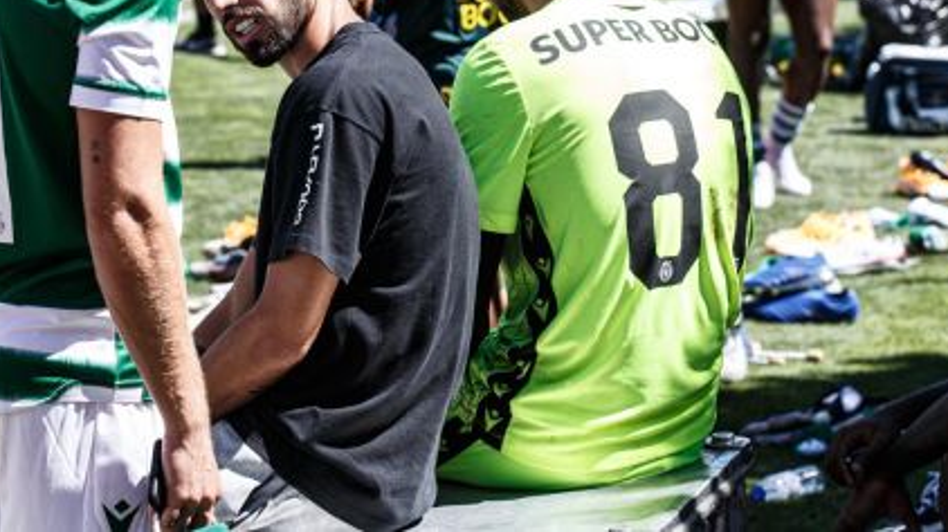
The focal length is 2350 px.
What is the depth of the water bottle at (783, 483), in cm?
626.2
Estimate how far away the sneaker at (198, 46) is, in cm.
1405.1
